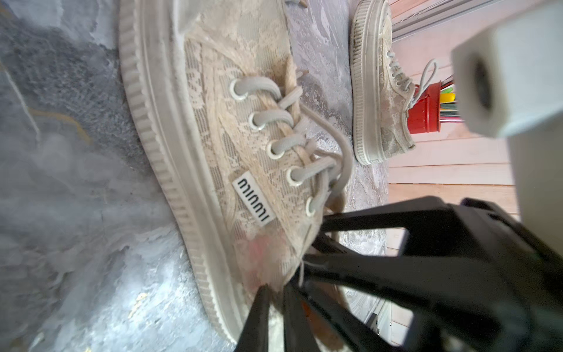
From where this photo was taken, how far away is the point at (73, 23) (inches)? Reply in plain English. 3.4 inches.
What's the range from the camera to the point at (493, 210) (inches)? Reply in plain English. Around 3.9 inches.
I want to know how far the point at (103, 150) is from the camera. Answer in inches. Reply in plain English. 3.7 inches.
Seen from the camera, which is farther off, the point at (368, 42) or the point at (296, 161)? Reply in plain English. It's the point at (368, 42).
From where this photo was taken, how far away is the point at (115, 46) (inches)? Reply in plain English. The depth is 3.9 inches.
